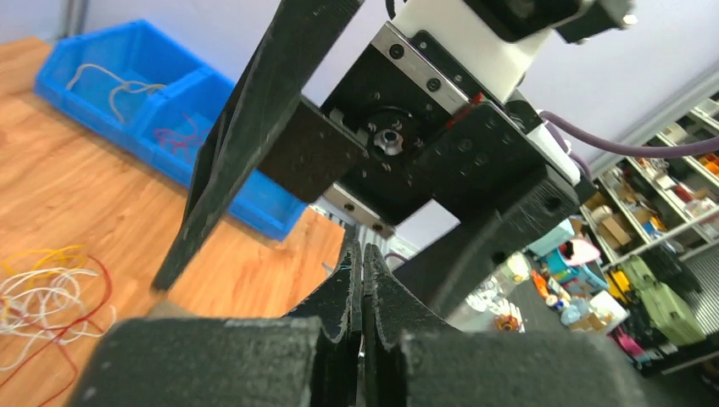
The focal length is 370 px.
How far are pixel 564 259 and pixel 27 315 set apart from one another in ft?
13.309

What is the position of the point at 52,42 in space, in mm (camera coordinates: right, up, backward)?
(-616, 322, -711)

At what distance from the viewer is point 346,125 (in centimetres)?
16.9

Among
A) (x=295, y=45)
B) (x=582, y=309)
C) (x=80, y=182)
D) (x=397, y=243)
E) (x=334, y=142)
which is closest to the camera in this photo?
(x=295, y=45)

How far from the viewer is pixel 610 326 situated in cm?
334.1

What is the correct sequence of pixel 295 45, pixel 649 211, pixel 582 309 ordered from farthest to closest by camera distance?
pixel 649 211, pixel 582 309, pixel 295 45

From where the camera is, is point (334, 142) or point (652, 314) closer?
point (334, 142)

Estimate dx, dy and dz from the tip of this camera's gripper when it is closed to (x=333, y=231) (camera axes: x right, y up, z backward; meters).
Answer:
(-0.073, -0.040, -0.691)

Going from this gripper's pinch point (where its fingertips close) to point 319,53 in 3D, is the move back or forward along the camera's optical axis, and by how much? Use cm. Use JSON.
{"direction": "back", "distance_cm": 2.7}

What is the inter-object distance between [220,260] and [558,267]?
3.750m

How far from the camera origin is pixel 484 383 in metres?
0.031

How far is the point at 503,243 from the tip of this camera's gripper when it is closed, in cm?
6.1

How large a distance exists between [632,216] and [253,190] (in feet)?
15.208

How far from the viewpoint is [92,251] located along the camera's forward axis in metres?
0.501

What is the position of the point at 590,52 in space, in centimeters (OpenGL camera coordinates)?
(40.4, 27.8, -65.3)

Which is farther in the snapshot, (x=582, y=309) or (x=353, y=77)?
(x=582, y=309)

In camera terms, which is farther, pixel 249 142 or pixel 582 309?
pixel 582 309

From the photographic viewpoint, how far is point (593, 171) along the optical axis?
772 millimetres

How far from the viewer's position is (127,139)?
60.1 cm

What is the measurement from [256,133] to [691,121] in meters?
5.274

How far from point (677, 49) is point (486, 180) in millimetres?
734

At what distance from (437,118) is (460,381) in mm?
142

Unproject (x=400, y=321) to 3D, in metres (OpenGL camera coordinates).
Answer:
(0.007, -0.023, -0.074)

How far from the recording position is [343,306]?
8.3cm

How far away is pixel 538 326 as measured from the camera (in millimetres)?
2980

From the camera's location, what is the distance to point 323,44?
121 millimetres

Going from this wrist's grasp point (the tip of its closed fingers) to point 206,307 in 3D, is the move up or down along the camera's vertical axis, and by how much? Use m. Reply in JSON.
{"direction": "down", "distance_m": 0.134}
